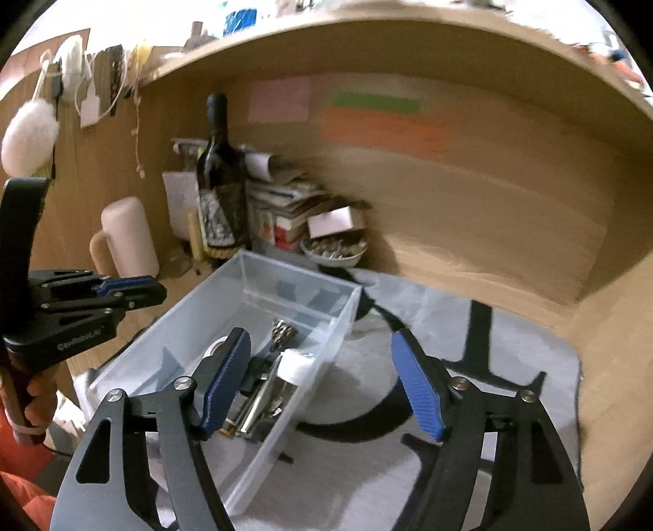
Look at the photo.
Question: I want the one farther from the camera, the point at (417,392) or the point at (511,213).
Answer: point at (511,213)

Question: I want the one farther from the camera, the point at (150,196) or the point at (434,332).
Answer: point at (150,196)

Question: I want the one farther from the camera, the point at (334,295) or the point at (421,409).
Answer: point at (334,295)

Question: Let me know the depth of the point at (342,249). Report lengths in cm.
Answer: 39.1

